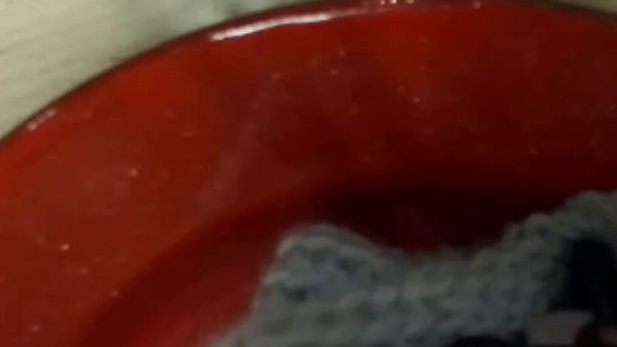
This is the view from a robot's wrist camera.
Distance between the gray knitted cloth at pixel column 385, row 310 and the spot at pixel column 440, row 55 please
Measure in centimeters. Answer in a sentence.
The distance of the gray knitted cloth at pixel column 385, row 310 from the spot at pixel column 440, row 55 is about 4.7 cm.

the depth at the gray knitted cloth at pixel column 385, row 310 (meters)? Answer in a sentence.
The range from the camera to the gray knitted cloth at pixel column 385, row 310 is 0.149 m.

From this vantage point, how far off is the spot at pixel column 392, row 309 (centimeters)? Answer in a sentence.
The camera sees the spot at pixel column 392, row 309 at a depth of 14.9 cm.

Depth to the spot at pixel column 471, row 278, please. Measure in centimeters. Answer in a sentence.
The spot at pixel column 471, row 278 sits 14.9 cm from the camera.

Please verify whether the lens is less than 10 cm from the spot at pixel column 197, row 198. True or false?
false

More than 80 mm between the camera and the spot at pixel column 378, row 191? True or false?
true

